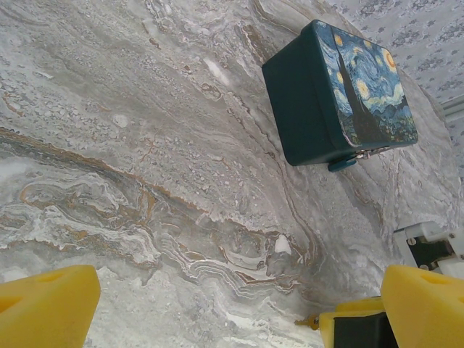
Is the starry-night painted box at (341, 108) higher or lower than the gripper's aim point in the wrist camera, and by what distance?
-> up: 16 millimeters
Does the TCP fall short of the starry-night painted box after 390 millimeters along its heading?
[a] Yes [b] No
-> b
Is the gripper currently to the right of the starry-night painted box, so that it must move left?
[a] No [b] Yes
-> a
